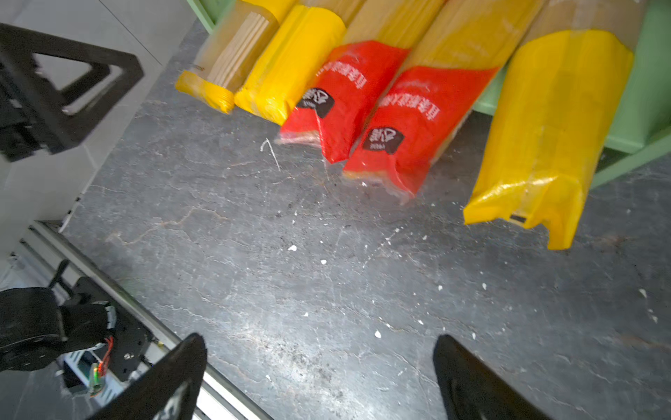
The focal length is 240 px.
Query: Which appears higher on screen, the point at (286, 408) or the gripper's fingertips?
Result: In the picture, the gripper's fingertips appear higher than the point at (286, 408).
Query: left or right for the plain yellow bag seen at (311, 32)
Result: Measured against the claw, the plain yellow bag seen at (311, 32) lies left.
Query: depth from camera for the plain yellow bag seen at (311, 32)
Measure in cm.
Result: In this image, the depth of the plain yellow bag seen at (311, 32) is roughly 25.1 centimeters.
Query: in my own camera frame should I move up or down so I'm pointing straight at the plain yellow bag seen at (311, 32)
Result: To point right at the plain yellow bag seen at (311, 32), the image-frame shift for the gripper is up.
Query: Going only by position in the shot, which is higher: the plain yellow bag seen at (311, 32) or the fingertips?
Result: The plain yellow bag seen at (311, 32) is higher in the shot.
